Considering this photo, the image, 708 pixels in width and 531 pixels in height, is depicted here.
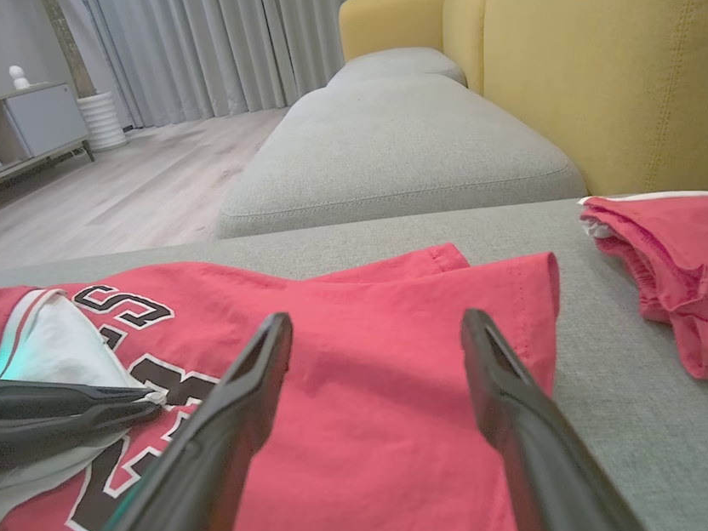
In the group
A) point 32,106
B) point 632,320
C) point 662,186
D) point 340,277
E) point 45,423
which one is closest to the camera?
point 45,423

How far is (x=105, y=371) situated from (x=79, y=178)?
2.744 metres

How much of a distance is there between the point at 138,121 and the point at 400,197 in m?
3.793

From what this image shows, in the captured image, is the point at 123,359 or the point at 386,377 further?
the point at 123,359

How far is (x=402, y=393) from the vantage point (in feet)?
0.605

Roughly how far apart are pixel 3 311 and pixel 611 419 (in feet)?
1.111

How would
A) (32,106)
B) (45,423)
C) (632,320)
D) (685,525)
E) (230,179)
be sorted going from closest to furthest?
(685,525), (45,423), (632,320), (230,179), (32,106)

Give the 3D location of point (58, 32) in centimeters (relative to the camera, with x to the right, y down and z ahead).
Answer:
(-190.1, -149.7, 279.1)

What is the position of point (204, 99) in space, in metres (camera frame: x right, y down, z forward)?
(-1.225, -1.364, 3.575)

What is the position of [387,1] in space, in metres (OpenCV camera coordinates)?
(0.194, -1.512, 2.472)

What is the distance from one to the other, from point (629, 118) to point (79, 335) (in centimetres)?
61.4

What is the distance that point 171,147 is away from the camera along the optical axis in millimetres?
2790

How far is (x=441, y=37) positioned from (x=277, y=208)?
2.293 metres

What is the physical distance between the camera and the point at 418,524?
14.5 cm

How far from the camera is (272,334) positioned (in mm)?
96

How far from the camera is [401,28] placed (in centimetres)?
249.4

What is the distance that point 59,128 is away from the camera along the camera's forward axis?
2527mm

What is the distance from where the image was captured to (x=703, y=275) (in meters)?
0.179

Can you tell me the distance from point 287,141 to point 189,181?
1380 millimetres

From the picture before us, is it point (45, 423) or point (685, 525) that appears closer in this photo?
point (685, 525)

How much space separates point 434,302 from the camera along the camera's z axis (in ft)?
0.703

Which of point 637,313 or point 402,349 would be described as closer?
point 402,349

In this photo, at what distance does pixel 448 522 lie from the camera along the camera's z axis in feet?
0.471
